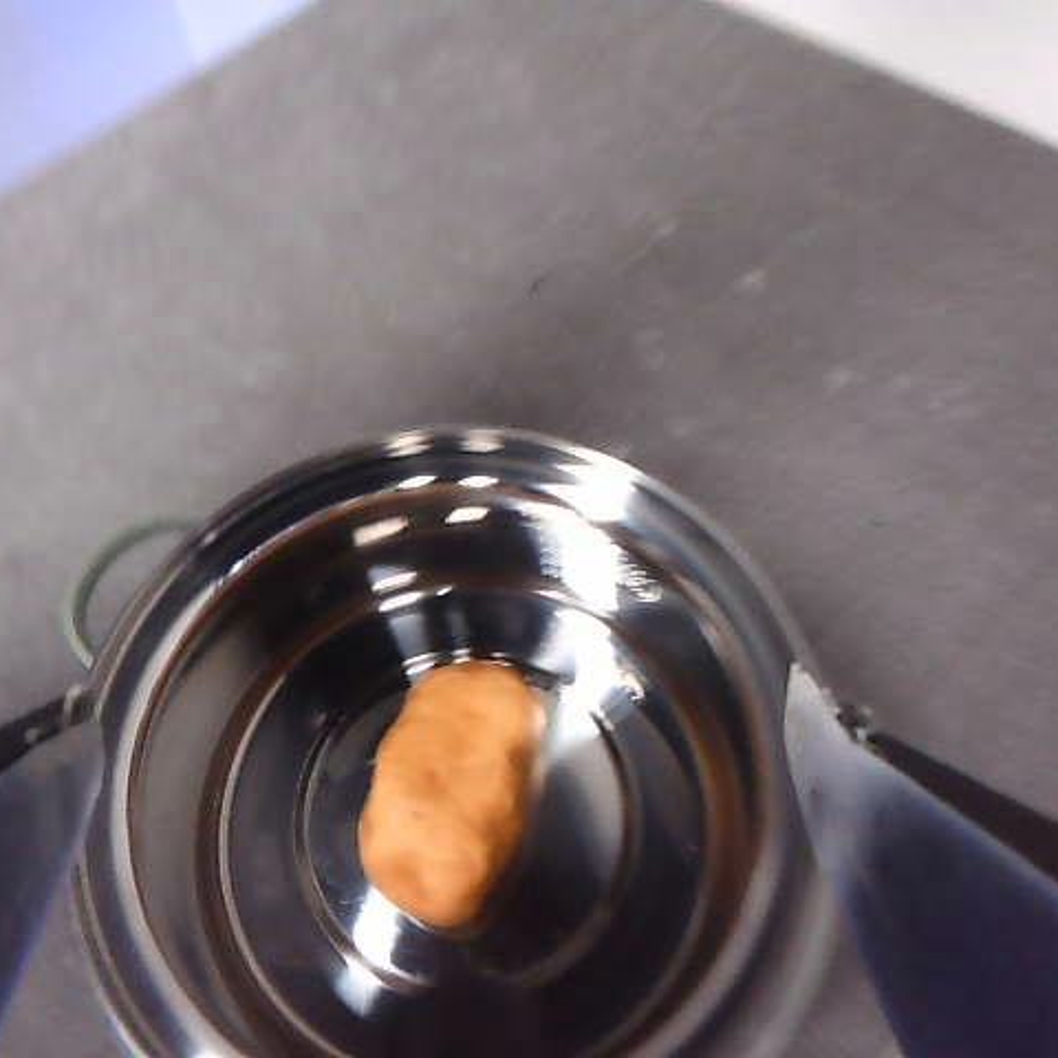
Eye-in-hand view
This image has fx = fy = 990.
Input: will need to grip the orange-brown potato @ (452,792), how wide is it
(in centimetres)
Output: 5.6
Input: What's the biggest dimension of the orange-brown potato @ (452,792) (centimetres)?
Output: 9.3
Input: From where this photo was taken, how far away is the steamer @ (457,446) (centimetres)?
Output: 35.5
